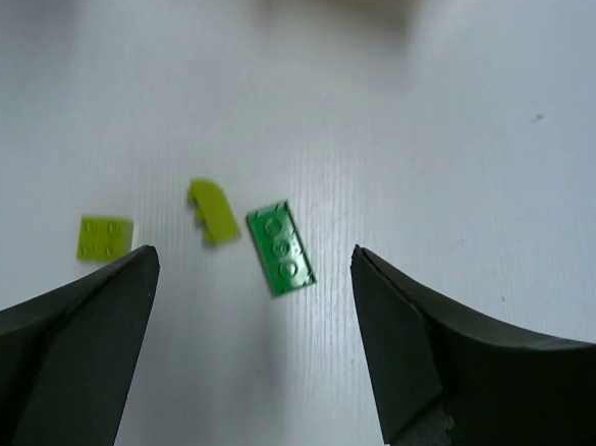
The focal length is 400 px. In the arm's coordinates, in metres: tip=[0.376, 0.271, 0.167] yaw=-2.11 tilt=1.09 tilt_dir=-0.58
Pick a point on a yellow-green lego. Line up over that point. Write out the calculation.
Yellow-green lego: pixel (214, 214)
Where the gripper would land: (247, 275)
Gap right in the image ≈ -0.024 m
Gap up in the image ≈ 0.039 m
Image right, in the arm's axes = (cos(yaw), sin(yaw)) = (cos(-2.11), sin(-2.11)) = (-0.513, -0.858)
Image up, in the arm's axes = (-sin(yaw), cos(yaw)) = (0.858, -0.513)
Move = gap right × image right + gap up × image up = -0.024 × (-0.513, -0.858) + 0.039 × (0.858, -0.513) = (0.046, 0.001) m
New position = tip + move = (0.376, 0.271) + (0.046, 0.001) = (0.422, 0.272) m
Length of the move = √(0.046² + 0.001²) = 0.046 m
Lined up to begin with (within 0.02 m)? 0.046 ≥ 0.02, so no
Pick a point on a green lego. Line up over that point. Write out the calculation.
Green lego: pixel (280, 246)
Where the gripper would land: (247, 275)
Gap right in the image ≈ 0.023 m
Gap up in the image ≈ 0.021 m
Image right, in the arm's axes = (cos(yaw), sin(yaw)) = (cos(-2.11), sin(-2.11)) = (-0.513, -0.858)
Image up, in the arm's axes = (-sin(yaw), cos(yaw)) = (0.858, -0.513)
Move = gap right × image right + gap up × image up = 0.023 × (-0.513, -0.858) + 0.021 × (0.858, -0.513) = (0.006, -0.031) m
New position = tip + move = (0.376, 0.271) + (0.006, -0.031) = (0.382, 0.240) m
Length of the move = √(0.006² + (-0.031)²) = 0.032 m
Lined up to begin with (within 0.02 m)? 0.032 ≥ 0.02, so no
